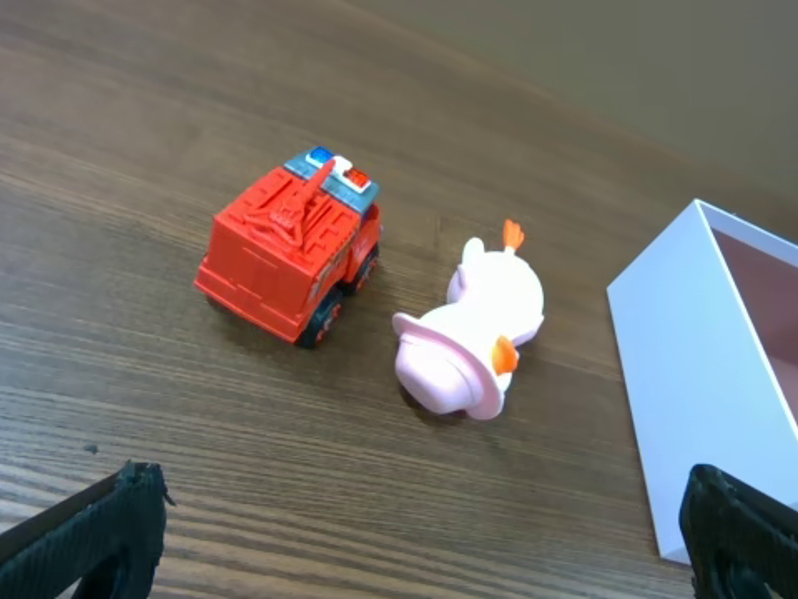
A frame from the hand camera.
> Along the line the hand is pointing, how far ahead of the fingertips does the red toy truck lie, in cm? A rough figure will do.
roughly 12 centimetres
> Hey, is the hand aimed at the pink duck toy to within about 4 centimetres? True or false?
false
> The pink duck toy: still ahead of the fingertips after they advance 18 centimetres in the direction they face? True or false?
false
